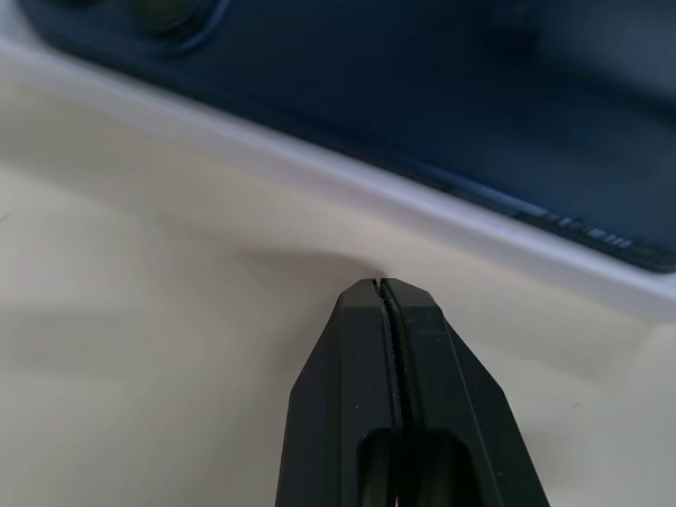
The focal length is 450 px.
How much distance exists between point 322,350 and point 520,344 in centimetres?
5.1

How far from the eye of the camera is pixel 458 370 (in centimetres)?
6.5

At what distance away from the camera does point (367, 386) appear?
0.062m

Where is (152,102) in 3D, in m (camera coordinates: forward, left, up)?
(0.087, 0.037, 0.030)

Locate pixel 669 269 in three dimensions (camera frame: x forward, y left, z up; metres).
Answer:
(0.092, -0.070, -0.003)

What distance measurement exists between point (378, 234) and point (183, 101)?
0.158 feet

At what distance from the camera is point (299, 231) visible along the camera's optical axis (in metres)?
0.097

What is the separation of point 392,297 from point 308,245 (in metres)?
0.025

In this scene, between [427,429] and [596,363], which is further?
[596,363]

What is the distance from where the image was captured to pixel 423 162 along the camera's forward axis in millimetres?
88

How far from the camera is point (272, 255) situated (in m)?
0.098

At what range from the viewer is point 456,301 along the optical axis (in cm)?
9.5

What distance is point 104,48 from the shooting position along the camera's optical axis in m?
0.084

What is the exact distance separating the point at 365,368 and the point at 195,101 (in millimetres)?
61

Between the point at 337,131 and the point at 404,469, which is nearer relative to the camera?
the point at 404,469

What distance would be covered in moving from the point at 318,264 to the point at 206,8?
0.180 ft

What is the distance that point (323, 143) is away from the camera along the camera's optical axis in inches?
3.59

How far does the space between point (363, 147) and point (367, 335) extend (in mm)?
40

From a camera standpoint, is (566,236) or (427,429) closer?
(427,429)

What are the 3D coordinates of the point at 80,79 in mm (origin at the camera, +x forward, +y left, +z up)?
(85, 50, 34)

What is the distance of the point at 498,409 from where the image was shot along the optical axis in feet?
0.203
